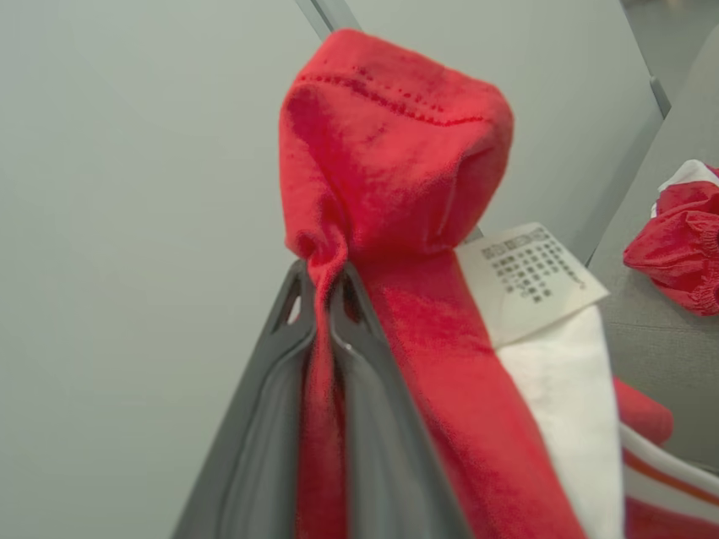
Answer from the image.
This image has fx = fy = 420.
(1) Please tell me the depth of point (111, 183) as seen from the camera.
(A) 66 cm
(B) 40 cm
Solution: (B) 40 cm
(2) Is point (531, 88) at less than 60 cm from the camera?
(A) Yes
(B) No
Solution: (B) No
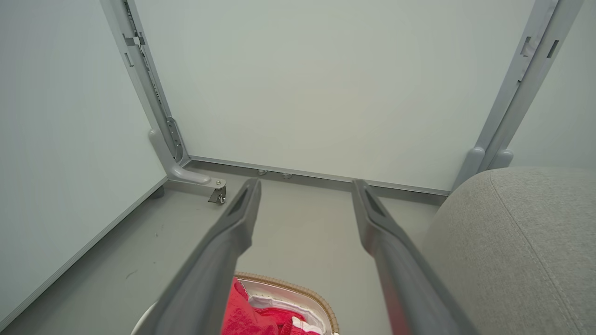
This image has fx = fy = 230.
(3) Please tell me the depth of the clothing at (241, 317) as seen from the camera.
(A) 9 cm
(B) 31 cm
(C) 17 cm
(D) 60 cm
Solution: (B) 31 cm
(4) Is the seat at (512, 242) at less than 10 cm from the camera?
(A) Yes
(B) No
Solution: (B) No
